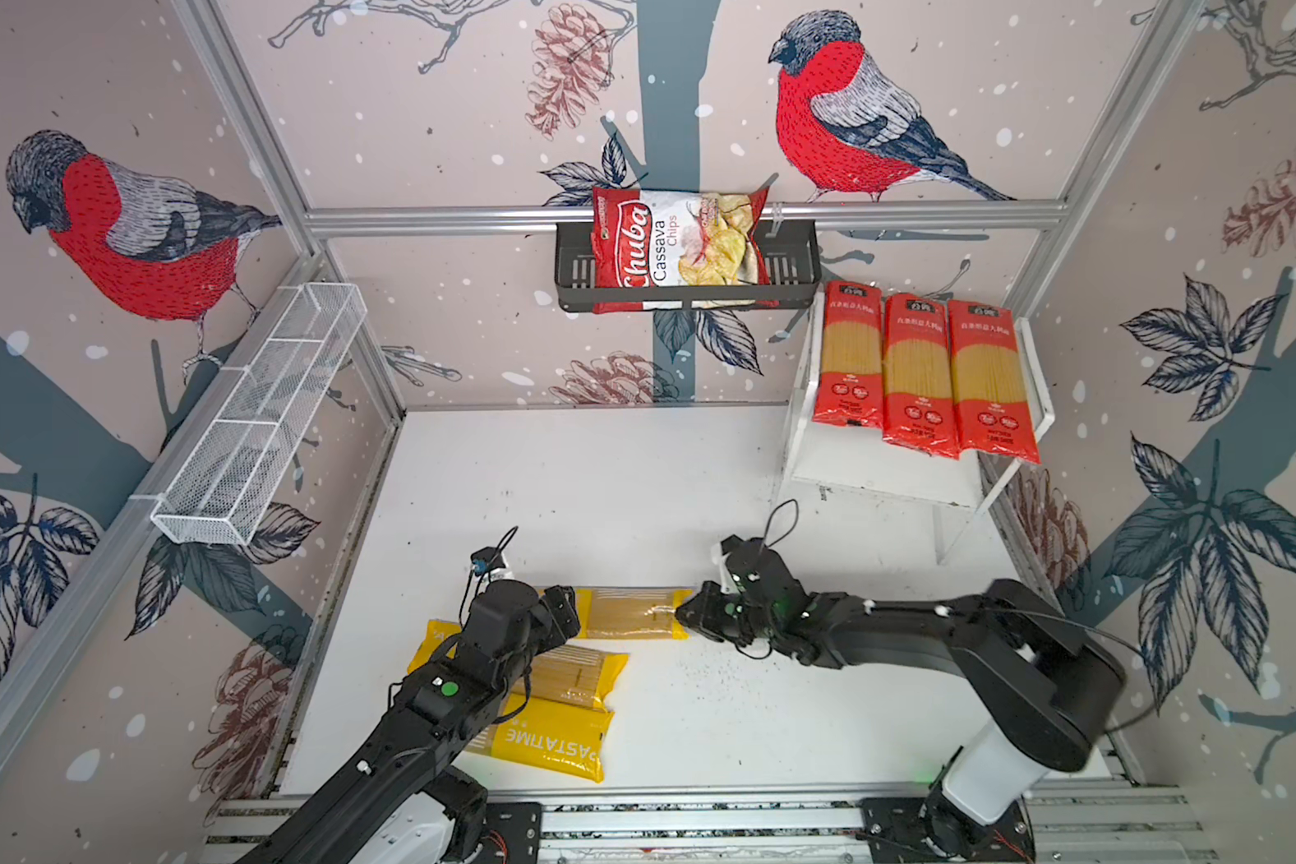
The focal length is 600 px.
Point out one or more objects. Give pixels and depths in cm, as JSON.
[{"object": "red cassava chips bag", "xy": [638, 237], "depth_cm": 88.5}, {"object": "white wire mesh basket", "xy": [213, 496], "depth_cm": 70.7}, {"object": "white two-tier shelf", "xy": [960, 488], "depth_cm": 90.1}]
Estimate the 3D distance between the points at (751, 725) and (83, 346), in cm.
90.4
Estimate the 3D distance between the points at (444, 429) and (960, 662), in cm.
104.7
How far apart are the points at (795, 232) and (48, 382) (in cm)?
93.5
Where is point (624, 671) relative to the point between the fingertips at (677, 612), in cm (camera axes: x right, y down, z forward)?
-7.9, 8.1, -1.7
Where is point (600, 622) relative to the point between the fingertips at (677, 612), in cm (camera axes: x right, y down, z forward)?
-11.7, 1.8, 1.3
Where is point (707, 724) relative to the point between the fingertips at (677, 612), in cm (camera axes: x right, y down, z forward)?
4.0, 14.3, -5.3
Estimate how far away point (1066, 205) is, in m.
0.932
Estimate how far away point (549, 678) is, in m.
0.865
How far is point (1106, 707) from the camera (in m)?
0.471
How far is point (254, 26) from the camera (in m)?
0.766
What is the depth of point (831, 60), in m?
0.819
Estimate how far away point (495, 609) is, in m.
0.605
